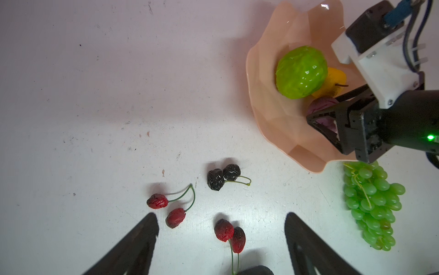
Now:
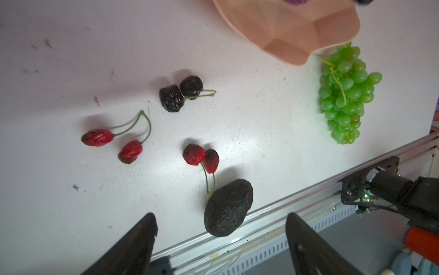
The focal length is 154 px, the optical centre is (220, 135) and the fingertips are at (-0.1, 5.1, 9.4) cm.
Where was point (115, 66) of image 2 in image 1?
[182, 151]
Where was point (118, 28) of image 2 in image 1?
[191, 128]
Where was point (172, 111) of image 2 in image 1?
[214, 190]
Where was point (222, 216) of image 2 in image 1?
out of view
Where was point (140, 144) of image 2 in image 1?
[184, 212]
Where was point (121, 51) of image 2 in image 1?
[189, 142]
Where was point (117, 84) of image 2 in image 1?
[180, 163]
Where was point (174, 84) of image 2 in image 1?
[219, 168]
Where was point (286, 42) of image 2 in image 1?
[307, 149]
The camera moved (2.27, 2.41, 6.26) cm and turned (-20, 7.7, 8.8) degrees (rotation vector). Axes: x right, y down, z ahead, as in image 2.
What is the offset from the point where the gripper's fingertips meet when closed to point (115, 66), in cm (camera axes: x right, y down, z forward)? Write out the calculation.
Same point in image 1: (182, 151)
Lens distortion: small
Corrected for the turn = (182, 151) rotated by (20, -7.7, -8.8) degrees = (157, 104)
Disparity in x = 157 - 115 = 42 px
Pixels from centre = 157 - 220 = -63 px
Depth = (focal length * move right - pixels from centre * move ahead) / disparity = (154 * 2.27 - (-63) * 6.26) / 42 = (349.58 - (-394.38)) / 42 = 743.96 / 42 = 17.7 cm
Right of the camera ~ -12.1 cm
Down from the camera ~ -7.4 cm
From the fingertips = (right, down, depth) - fingertips = (-12.1, -7.4, 17.7) - (-0.1, 5.1, 9.4) = (-12.0, -12.5, 8.3) cm
Between the fingers? no
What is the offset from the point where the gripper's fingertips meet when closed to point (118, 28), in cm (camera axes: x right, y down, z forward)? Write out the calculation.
Same point in image 1: (191, 128)
Lens distortion: small, but non-square pixels can throw off triangulation
Depth by eye ~ 17.3 cm
Right of the camera ~ -11.5 cm
Down from the camera ~ -11.2 cm
From the fingertips = (right, down, depth) - fingertips = (-11.5, -11.2, 17.3) - (-0.1, 5.1, 9.4) = (-11.4, -16.3, 7.9) cm
Between the fingers? no
